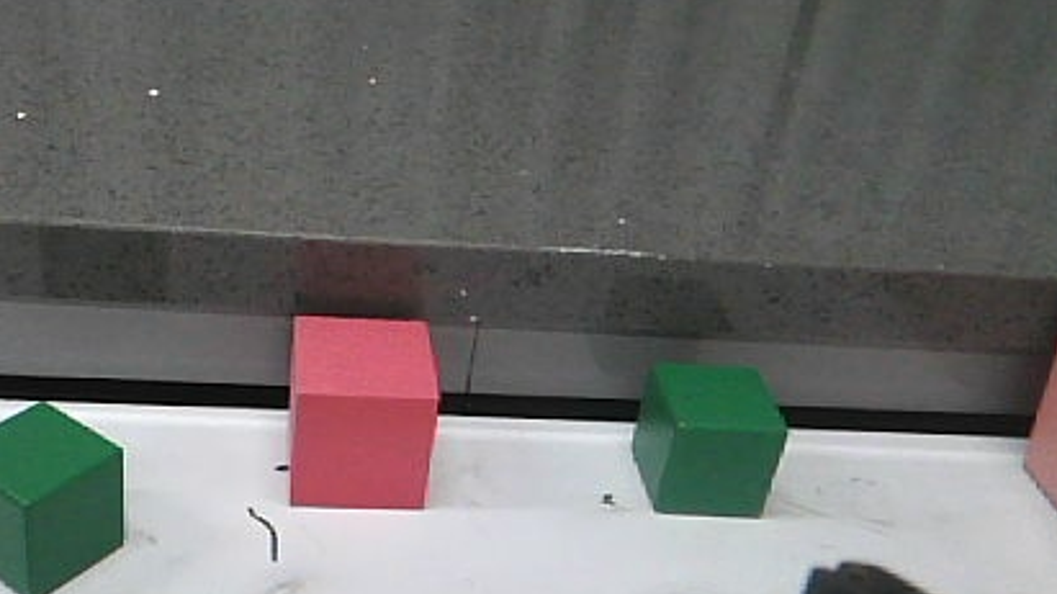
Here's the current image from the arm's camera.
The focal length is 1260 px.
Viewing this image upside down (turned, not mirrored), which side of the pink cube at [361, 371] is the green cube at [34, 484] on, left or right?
Right.
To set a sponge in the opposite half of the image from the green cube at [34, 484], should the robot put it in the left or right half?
Right.
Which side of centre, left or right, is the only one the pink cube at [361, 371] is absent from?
Right.
